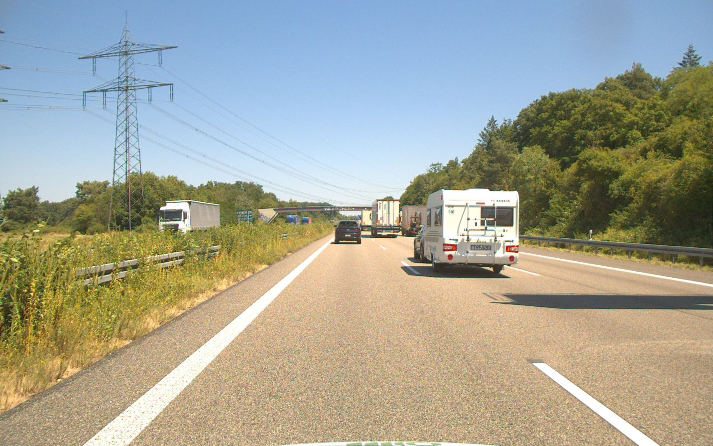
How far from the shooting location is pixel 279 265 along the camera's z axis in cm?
2135

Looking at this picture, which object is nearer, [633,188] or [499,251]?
[499,251]

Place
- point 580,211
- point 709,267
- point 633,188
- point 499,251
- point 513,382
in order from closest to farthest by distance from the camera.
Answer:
point 513,382 < point 499,251 < point 709,267 < point 633,188 < point 580,211

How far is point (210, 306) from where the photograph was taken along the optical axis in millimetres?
10852

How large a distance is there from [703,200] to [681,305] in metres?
21.0

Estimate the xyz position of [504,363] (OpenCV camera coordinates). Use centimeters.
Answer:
(160, 154, 674)

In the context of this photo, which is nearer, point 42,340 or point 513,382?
point 513,382

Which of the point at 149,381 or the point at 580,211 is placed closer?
the point at 149,381

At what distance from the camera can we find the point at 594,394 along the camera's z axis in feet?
17.8

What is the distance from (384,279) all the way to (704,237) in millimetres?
20055

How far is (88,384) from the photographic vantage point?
5.65 metres

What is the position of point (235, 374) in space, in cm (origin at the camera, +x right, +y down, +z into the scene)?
(-128, 149, 603)

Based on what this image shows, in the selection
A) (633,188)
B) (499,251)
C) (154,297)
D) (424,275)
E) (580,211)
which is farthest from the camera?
(580,211)

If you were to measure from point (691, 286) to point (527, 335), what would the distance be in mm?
9349

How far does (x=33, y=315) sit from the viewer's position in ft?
21.7

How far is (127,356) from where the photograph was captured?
680 centimetres

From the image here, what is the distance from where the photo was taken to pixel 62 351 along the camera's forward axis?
6594 millimetres

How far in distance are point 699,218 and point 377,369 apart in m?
27.7

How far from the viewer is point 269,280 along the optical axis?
1574cm

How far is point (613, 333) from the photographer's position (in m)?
8.51

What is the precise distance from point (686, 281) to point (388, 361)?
13209 mm

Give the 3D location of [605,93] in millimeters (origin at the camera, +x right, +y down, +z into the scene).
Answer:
(26975, -13327, 66425)

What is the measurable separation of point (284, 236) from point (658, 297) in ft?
76.7
